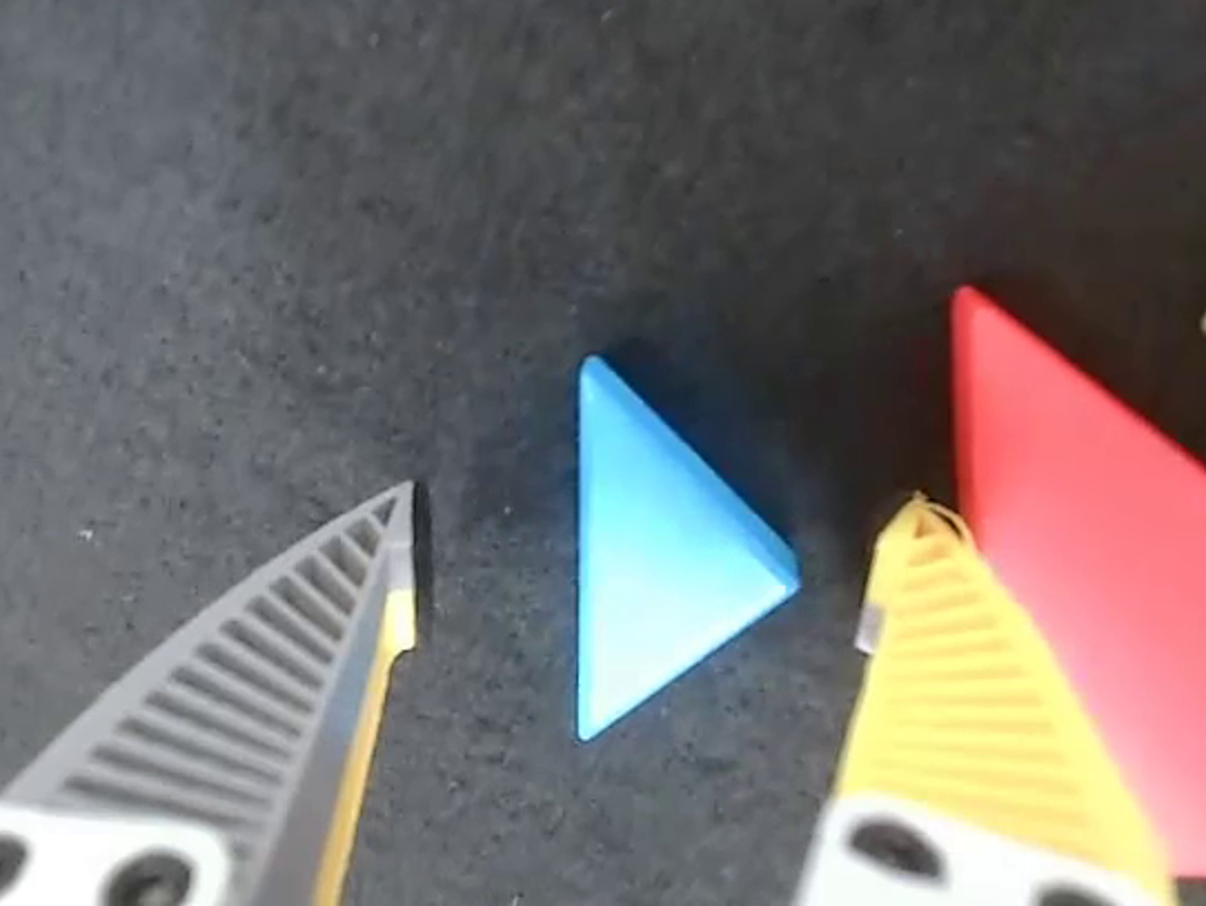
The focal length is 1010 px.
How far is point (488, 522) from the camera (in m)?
0.122
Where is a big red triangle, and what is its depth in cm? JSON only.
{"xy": [1100, 548], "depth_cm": 10.2}
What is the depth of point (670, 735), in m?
0.126
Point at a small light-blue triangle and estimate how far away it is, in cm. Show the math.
Pixel: (666, 548)
Opposite edges: (577, 548), (791, 548)
Apparent size = 791 - 577 = 214 px
Physical size ≈ 2.4 cm
Depth = focal length × physical size / apparent size = 1010 × 2.4 / 214 = 11.3 cm
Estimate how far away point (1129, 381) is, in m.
0.100
